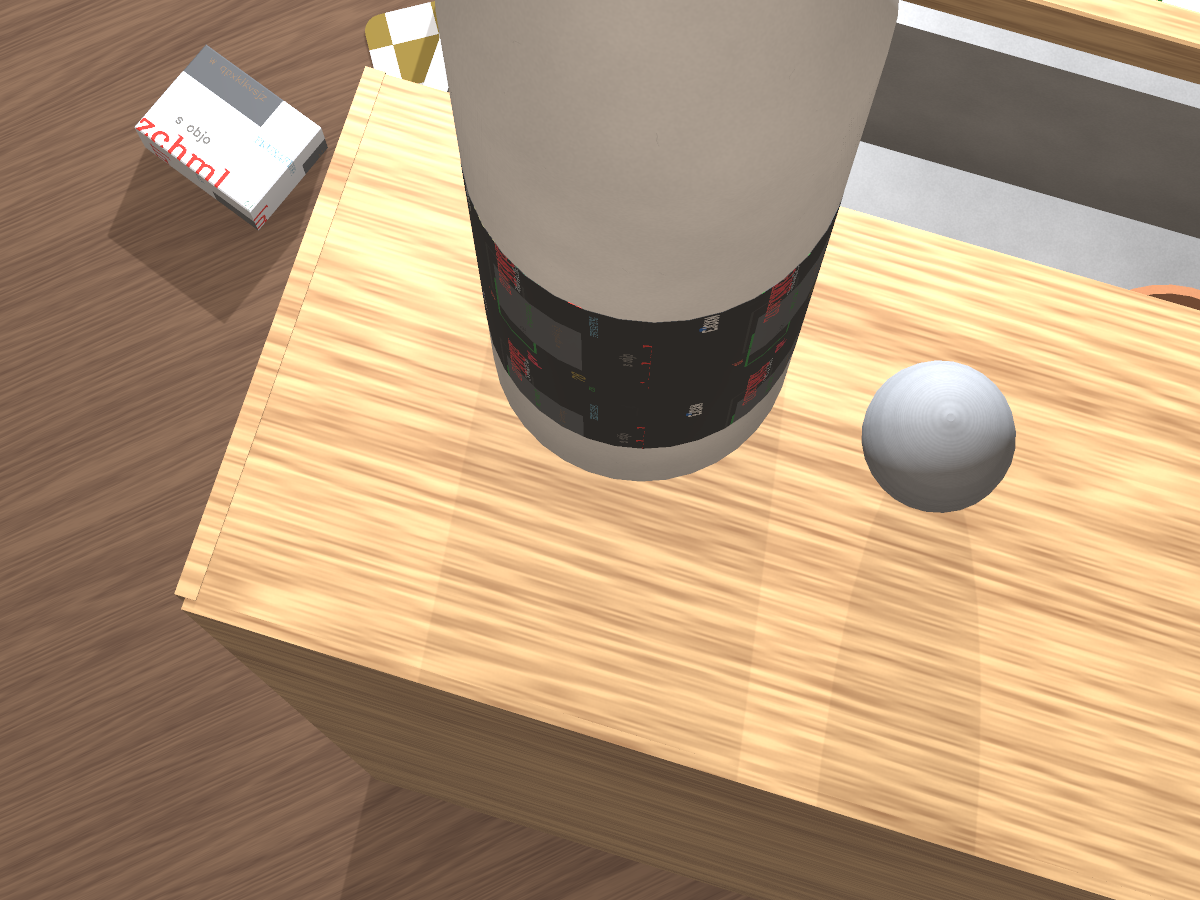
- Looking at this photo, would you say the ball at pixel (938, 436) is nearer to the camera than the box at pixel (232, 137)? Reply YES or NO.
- YES.
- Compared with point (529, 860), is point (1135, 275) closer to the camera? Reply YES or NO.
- YES.
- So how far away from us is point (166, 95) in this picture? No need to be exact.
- Roughly 120 centimetres.
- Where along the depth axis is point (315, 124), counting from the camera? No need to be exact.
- Roughly 119 centimetres.
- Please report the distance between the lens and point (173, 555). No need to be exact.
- Roughly 117 centimetres.
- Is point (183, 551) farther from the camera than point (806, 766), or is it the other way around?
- Point (183, 551).
